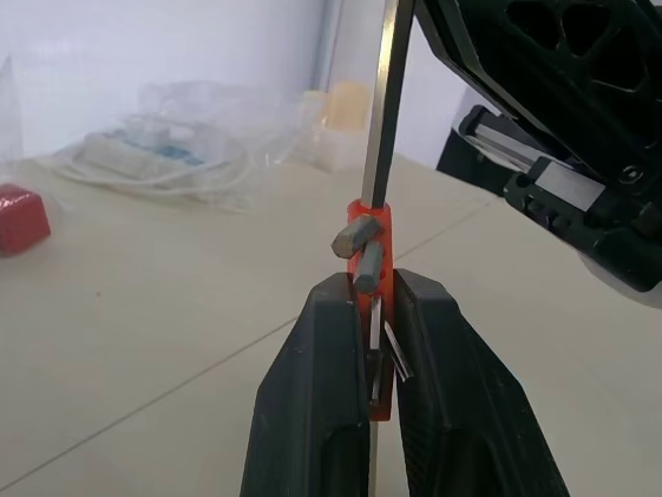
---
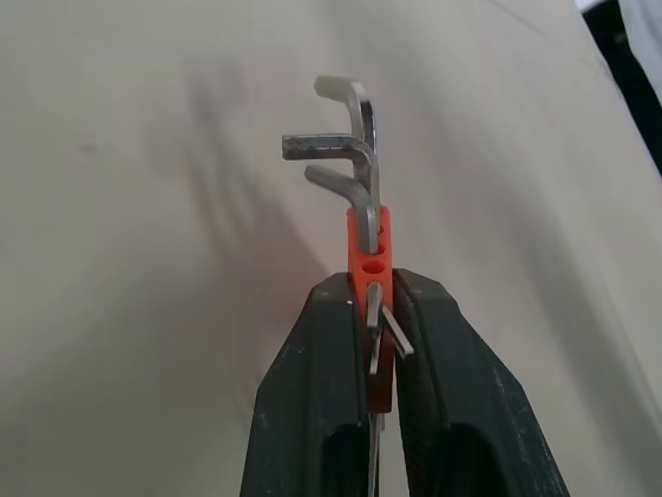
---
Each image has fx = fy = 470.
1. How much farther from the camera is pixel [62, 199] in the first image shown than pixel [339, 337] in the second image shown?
0.387 m
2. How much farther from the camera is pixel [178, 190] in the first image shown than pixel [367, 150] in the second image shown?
0.415 m
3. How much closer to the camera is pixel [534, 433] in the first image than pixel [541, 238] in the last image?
0.171 m
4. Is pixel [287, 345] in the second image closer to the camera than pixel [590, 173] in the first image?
Yes
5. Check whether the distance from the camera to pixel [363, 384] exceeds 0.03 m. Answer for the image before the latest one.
Yes
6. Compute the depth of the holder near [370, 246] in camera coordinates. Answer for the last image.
About 0.091 m
